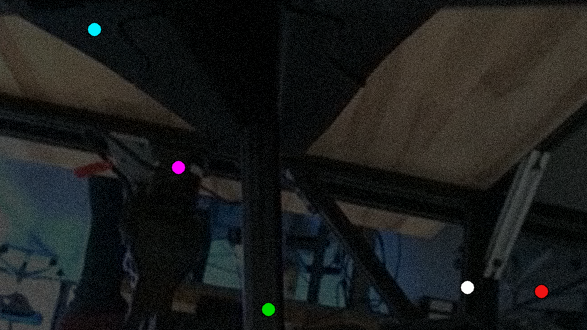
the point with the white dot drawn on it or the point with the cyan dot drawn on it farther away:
point with the white dot drawn on it
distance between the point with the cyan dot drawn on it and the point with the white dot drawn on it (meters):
0.629
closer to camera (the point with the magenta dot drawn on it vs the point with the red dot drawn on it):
point with the magenta dot drawn on it
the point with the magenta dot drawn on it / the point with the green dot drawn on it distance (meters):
0.591
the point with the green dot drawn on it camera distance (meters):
0.089
